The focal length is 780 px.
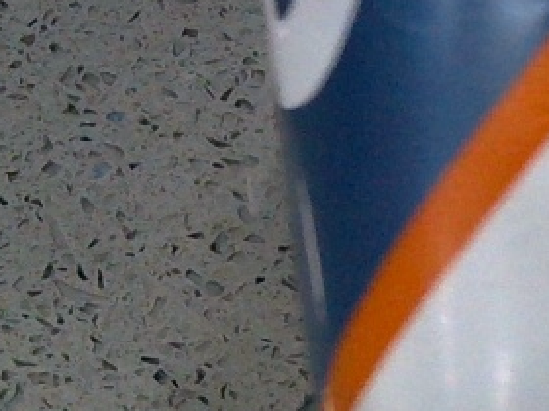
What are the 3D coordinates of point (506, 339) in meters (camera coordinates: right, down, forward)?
(0.018, 0.010, 0.058)

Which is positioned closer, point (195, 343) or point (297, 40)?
point (297, 40)

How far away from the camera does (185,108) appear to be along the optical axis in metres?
0.132

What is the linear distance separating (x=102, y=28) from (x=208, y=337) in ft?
0.174

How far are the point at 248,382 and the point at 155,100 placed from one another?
5.0 cm

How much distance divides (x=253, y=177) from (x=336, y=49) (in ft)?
0.238

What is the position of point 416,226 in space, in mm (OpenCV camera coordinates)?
(11, 2, 59)

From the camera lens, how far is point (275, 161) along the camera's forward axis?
134 mm

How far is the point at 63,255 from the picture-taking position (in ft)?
0.434

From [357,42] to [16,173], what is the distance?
8.4 centimetres

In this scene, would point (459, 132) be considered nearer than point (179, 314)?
Yes

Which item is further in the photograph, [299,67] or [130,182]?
[130,182]

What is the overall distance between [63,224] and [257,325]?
3.5 centimetres

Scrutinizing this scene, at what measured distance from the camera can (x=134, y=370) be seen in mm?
135

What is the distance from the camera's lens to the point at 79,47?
13.0 cm

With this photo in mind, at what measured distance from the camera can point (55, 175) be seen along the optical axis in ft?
0.430

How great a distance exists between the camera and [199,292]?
13.4 cm

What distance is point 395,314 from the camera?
61 millimetres

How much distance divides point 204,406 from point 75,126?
5.1 cm

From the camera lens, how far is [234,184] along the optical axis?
0.437 ft

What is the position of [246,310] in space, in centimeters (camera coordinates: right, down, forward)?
(-0.4, 1.8, 13.5)
